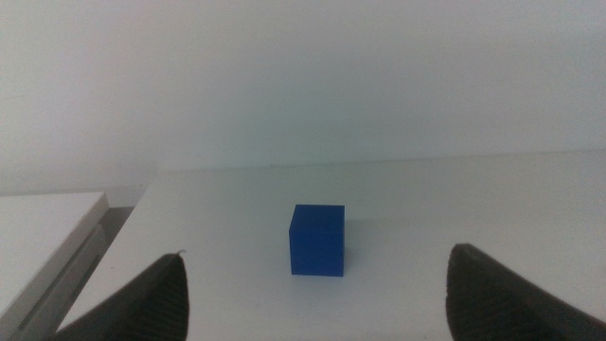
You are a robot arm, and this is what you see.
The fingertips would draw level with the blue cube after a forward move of 24.5 centimeters.
